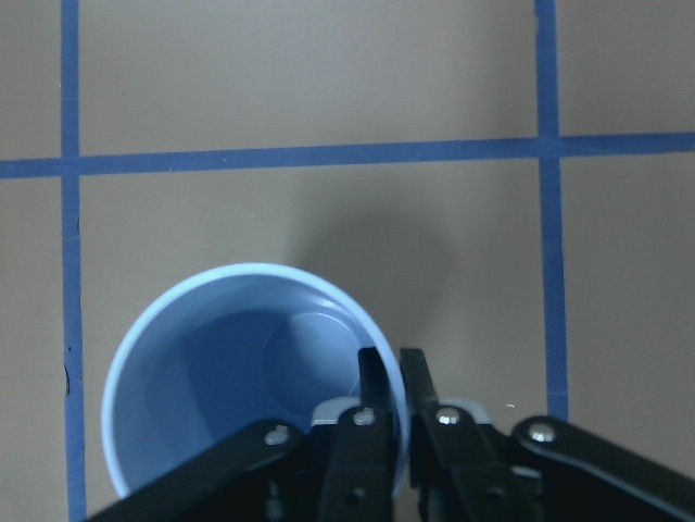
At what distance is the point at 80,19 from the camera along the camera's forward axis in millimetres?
256

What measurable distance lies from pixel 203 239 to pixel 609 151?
0.197 m

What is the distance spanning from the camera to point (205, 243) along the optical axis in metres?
0.242

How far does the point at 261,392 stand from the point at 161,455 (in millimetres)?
63

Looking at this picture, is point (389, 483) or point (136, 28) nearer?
point (389, 483)

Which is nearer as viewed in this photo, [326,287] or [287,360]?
[326,287]

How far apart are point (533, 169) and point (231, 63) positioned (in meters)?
0.156

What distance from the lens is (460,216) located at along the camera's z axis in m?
0.234

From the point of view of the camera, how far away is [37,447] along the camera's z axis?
0.802 feet

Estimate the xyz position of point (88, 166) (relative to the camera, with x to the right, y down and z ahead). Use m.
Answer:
(-0.132, -0.047, 0.251)

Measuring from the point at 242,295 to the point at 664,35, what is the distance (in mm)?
228

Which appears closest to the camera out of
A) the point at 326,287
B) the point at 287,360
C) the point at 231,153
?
the point at 326,287

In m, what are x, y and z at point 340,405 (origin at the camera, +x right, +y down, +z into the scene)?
(-0.003, 0.035, 0.123)

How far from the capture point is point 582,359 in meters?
0.228

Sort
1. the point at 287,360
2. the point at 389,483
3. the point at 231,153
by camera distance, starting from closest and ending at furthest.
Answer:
the point at 389,483
the point at 287,360
the point at 231,153

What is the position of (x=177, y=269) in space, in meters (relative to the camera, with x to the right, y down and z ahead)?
(-0.085, 0.004, 0.243)

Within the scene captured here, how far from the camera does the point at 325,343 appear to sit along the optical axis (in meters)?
0.220

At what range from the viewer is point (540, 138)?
23.7 centimetres

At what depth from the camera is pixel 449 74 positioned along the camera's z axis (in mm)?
241

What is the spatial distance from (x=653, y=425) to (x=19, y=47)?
0.357 meters

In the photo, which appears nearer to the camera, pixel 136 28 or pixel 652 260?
pixel 652 260

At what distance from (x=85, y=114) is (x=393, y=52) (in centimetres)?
15.7

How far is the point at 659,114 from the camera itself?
0.234 meters
